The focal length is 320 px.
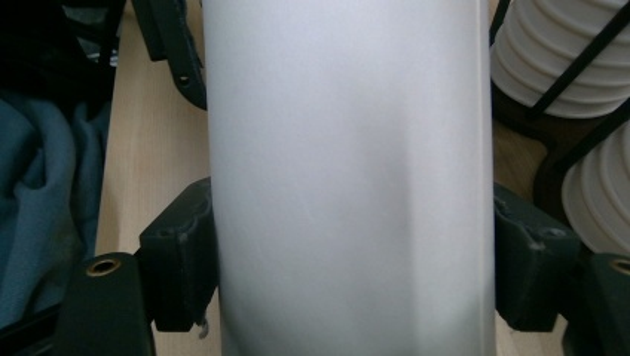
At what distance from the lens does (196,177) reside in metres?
0.218

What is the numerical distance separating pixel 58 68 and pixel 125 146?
0.089 m

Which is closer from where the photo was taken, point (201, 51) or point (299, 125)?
point (299, 125)

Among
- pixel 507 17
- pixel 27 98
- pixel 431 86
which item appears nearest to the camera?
pixel 431 86

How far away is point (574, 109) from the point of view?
190mm

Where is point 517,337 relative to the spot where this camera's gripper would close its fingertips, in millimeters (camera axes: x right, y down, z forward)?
(94, 74, 49)

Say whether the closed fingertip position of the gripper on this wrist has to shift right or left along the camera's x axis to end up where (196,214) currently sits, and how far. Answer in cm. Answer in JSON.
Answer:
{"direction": "left", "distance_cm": 3.5}

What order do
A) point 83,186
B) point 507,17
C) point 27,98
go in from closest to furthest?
point 507,17 → point 83,186 → point 27,98

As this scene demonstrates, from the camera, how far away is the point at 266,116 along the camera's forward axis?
0.062m

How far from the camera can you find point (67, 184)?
0.198 metres

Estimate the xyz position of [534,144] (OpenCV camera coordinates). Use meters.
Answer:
(0.142, -0.021, 0.207)

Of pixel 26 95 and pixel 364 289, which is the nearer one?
pixel 364 289

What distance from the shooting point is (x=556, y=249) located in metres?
0.064

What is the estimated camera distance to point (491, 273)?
0.229ft

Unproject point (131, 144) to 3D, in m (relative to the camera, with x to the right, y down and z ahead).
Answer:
(-0.134, -0.024, 0.235)

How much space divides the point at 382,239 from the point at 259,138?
0.031 m

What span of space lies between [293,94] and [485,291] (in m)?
0.057

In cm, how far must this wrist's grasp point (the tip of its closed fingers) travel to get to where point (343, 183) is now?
5.3

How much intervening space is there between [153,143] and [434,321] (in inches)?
8.96

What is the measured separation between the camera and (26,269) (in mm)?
168

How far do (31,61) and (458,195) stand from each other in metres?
0.301

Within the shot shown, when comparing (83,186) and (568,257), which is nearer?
(568,257)

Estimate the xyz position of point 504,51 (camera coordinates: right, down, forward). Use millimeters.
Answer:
(118, -79, 199)

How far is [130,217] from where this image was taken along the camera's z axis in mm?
209

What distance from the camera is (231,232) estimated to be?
0.071 m

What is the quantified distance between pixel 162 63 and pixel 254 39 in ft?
0.811

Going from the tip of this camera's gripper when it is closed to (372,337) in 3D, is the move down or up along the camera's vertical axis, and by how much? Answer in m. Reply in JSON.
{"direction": "down", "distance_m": 0.024}
